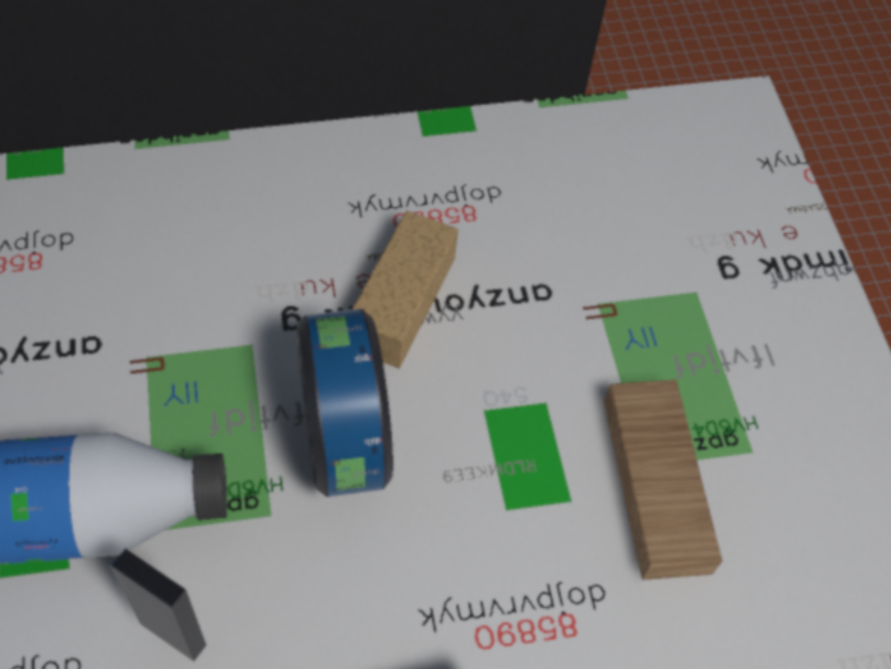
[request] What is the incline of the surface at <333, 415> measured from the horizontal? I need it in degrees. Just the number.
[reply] 36
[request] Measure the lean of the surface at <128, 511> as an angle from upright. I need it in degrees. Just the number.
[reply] 39
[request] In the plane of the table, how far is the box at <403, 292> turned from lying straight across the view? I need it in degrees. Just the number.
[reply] 68
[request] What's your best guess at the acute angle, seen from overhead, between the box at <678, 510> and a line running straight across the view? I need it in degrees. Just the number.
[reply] 83
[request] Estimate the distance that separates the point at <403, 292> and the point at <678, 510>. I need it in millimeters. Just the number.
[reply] 172
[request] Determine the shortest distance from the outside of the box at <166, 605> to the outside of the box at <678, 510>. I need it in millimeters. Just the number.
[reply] 203
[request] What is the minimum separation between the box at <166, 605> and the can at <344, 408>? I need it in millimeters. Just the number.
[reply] 79
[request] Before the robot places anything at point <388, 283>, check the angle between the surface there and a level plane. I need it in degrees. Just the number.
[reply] 0
